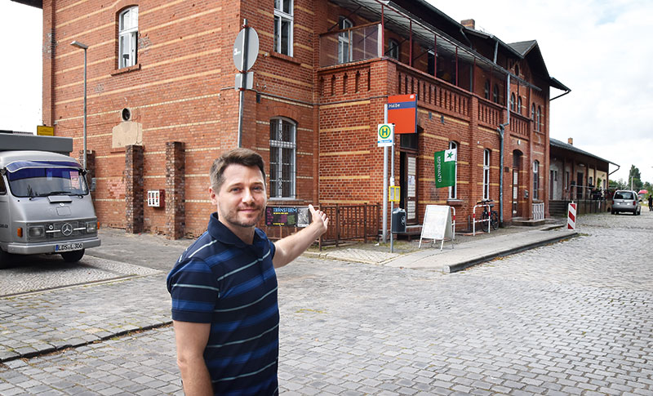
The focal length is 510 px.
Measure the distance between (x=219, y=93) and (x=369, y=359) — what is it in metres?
10.2

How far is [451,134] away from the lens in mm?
17734

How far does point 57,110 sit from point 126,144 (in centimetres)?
445

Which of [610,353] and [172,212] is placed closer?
[610,353]

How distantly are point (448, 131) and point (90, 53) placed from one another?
1253 cm

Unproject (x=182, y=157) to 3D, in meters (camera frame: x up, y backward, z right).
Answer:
(1.14, -14.23, -4.03)

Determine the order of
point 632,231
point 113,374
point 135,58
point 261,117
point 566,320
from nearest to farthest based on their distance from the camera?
1. point 113,374
2. point 566,320
3. point 261,117
4. point 135,58
5. point 632,231

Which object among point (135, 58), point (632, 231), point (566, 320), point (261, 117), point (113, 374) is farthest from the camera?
point (632, 231)

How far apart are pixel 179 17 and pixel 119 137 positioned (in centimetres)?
448

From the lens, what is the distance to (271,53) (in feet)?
45.1

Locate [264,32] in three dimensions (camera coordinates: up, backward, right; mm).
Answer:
(4456, -13680, -1657)

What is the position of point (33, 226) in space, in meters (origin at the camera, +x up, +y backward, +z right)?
(-0.50, -8.99, -5.19)

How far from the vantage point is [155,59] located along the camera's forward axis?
15.2 meters

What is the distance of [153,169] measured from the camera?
15273mm

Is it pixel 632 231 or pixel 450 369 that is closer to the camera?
pixel 450 369

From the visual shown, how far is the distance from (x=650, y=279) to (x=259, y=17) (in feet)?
35.7

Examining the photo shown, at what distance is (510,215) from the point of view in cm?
2317

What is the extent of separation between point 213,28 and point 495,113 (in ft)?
42.7

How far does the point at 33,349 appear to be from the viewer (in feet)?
16.1

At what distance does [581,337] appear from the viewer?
5660 mm

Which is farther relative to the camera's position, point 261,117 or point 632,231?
point 632,231

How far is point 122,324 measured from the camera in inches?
230

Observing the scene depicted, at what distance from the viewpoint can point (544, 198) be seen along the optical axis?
29.5 m
